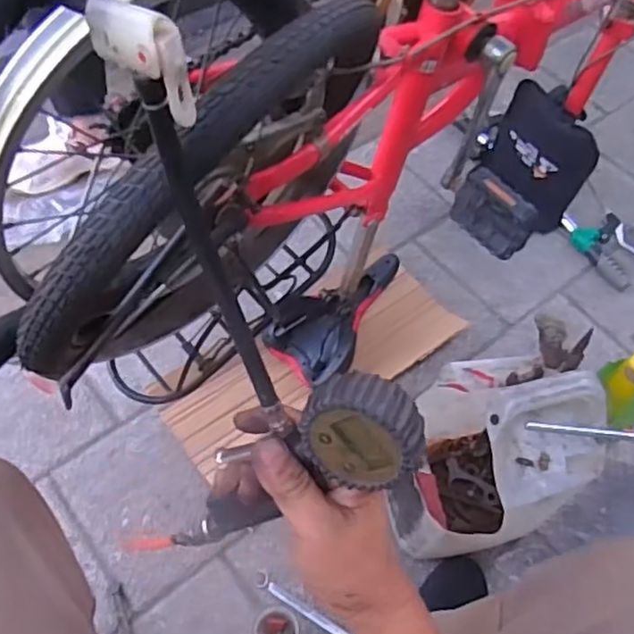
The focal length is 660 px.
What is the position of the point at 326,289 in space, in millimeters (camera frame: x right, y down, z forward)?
(15, -43, 1053)

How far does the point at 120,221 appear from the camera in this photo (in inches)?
14.44

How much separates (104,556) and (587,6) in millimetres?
969

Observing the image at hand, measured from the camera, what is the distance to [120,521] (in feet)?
3.079

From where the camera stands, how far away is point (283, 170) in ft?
1.746

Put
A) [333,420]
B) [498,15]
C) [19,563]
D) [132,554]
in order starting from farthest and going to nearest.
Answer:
[132,554] → [498,15] → [19,563] → [333,420]

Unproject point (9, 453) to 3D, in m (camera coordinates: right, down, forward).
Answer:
(-0.457, 0.203, 0.992)

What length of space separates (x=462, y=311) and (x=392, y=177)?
437 mm

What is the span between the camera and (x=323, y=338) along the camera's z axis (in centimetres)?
105.7

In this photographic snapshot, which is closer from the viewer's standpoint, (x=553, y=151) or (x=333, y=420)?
(x=333, y=420)

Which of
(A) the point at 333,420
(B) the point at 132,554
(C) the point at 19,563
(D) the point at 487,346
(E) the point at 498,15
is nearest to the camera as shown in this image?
(A) the point at 333,420

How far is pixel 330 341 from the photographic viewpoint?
1056 mm

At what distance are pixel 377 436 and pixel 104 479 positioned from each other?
0.717 meters

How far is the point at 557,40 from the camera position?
54.78 inches

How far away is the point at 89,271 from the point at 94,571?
674mm

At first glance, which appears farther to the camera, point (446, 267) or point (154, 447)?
point (446, 267)

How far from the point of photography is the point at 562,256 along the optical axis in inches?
48.67

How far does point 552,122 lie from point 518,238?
21.3cm

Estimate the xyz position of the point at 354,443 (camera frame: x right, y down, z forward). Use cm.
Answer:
(2.2, 7.2, 37.9)

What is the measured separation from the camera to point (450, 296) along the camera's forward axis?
1210 mm

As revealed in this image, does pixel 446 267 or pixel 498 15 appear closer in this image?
pixel 498 15

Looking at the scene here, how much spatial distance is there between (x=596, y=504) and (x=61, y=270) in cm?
90.8

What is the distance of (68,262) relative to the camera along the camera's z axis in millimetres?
380
